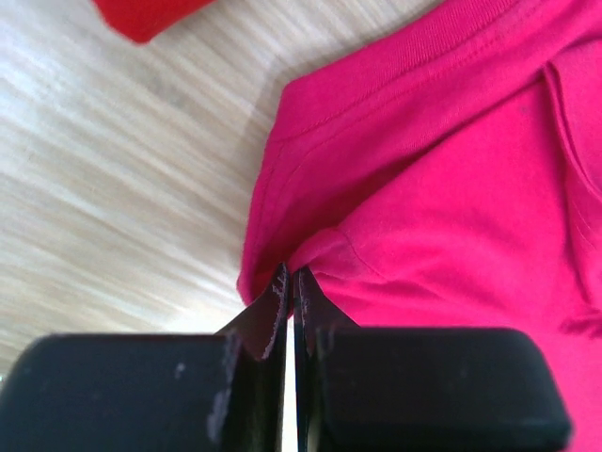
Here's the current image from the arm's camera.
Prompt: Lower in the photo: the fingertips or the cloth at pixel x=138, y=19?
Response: the fingertips

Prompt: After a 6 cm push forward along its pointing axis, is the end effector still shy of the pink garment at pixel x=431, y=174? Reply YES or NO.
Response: NO

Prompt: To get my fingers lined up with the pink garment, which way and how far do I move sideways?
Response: 5.7 cm to the right

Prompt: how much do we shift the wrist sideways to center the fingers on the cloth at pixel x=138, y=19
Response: 3.6 cm to the left

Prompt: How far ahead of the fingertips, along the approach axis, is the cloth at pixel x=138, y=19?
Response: 1.5 cm

